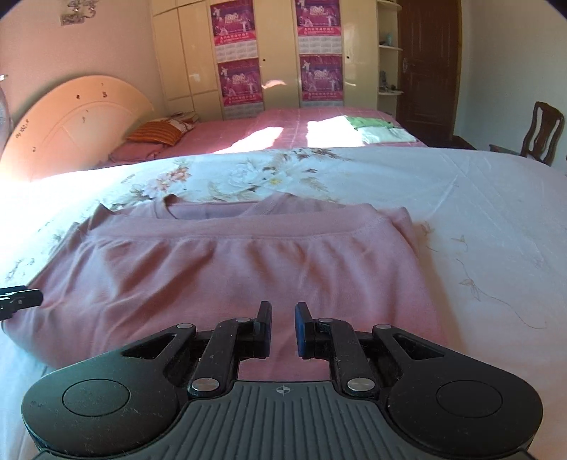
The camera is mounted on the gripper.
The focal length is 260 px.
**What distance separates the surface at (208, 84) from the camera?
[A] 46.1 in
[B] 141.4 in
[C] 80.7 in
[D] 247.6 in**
[C]

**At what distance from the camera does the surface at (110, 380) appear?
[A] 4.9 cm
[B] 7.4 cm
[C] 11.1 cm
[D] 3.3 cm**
[A]

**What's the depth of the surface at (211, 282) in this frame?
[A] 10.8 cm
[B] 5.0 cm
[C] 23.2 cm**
[C]

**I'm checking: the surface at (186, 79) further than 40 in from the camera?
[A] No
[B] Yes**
[B]

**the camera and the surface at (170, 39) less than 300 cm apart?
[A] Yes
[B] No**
[A]

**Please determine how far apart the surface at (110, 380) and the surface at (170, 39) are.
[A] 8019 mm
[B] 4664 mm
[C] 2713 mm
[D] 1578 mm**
[C]

